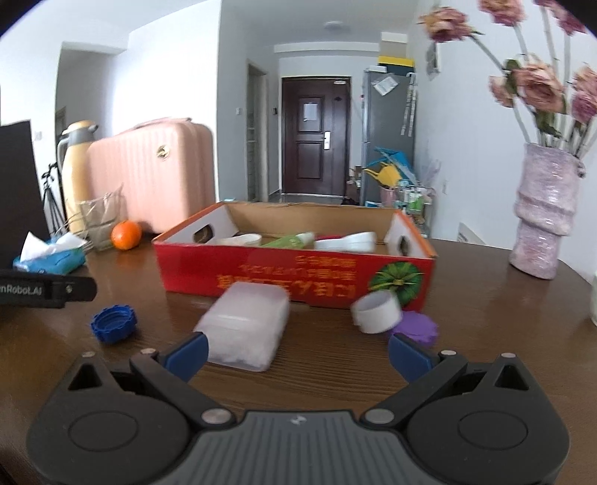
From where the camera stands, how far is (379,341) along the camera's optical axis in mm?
258

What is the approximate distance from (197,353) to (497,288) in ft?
1.39

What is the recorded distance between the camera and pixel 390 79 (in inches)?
89.89

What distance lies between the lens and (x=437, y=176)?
1771 mm

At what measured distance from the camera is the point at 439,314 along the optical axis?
0.30m

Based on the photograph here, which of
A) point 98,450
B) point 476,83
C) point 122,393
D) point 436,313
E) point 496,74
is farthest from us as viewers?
point 476,83

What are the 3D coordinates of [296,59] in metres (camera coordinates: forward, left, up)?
(3.701, 0.051, 3.540)

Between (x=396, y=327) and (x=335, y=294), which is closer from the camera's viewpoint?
(x=396, y=327)

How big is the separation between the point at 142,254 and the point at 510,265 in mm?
703

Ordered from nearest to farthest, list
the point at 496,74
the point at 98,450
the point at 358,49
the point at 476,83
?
the point at 98,450 < the point at 496,74 < the point at 476,83 < the point at 358,49

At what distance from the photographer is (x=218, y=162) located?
2.65 m

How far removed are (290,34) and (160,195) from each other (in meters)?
4.22

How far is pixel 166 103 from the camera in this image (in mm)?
2376

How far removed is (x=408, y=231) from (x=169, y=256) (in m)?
0.33

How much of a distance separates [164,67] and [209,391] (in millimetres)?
3377

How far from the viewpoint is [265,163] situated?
388.6 centimetres

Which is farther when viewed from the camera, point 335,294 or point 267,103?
point 267,103

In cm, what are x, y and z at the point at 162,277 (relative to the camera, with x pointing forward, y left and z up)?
(32.8, 17.7, -1.0)

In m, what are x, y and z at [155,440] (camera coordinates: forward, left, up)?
(0.044, 0.030, -0.035)

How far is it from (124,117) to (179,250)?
138.00 inches

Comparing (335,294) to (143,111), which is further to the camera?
(143,111)

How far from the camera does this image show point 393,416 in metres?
0.06

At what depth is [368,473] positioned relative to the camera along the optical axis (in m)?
0.04
